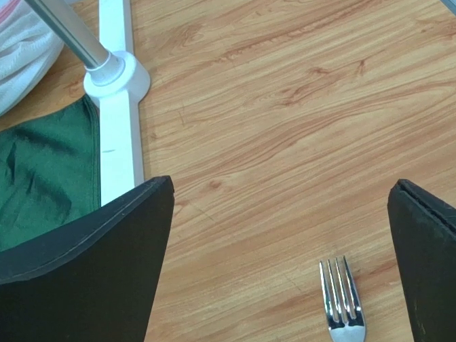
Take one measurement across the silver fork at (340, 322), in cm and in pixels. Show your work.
True size ≈ 2.2 cm
Edges: (328, 325), (363, 319)
Apparent size = √((363 − 328)² + (325 − 319)²) = 36 px
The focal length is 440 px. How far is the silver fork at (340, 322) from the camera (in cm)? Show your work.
Depth = focal length × true size ÷ apparent size = 440 × 2.2 ÷ 36 = 26.9 cm
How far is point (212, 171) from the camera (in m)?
0.361
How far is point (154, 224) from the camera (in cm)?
13.2
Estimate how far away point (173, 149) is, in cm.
38.2
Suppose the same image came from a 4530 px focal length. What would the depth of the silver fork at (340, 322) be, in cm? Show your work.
Depth = focal length × true size ÷ apparent size = 4530 × 2.2 ÷ 36 = 276.8 cm
